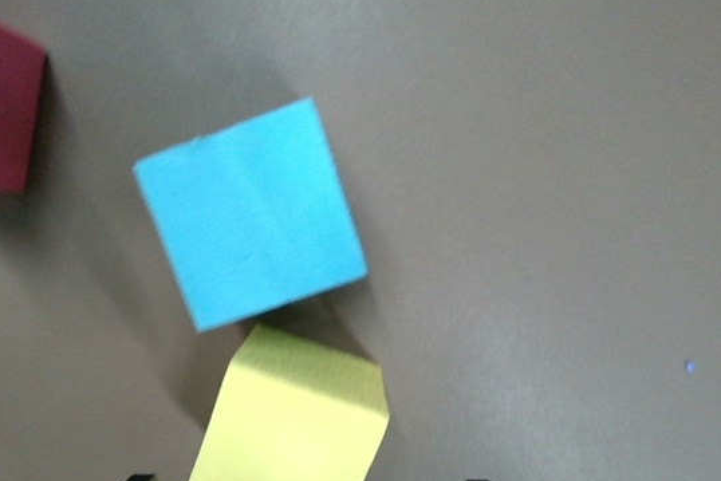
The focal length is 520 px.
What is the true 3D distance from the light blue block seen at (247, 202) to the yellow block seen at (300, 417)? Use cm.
7.4 centimeters
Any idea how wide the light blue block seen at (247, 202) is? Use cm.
6.0 centimeters
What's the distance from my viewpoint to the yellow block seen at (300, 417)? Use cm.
17.9 centimeters
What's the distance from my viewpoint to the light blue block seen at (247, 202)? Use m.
0.166 meters
